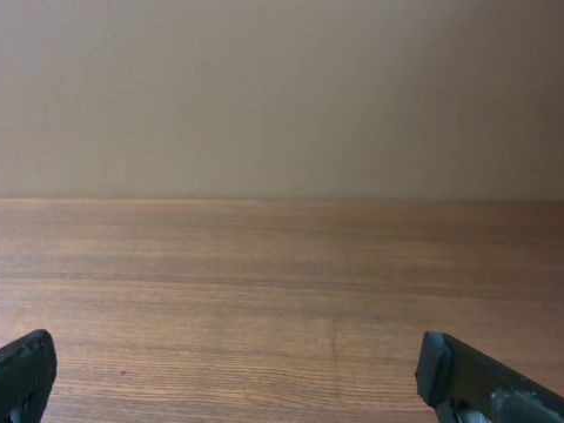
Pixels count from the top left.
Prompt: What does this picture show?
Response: It shows a bare brown wooden surface in front of a plain beige wall, with dark gripper parts at the two lower corners.

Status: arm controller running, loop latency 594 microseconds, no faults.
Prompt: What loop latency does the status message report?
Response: 594 microseconds

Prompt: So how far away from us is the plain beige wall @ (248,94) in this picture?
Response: 568 millimetres

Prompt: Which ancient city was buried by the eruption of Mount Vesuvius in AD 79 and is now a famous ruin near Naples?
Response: Pompeii

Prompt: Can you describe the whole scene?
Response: A brown wooden surface with visible grain and horizontal seams fills the lower part of the view, with nothing resting on it. Behind it is a plain beige wall that gets darker toward the right. Black gripper fingers poke in at the bottom left and bottom right corners.

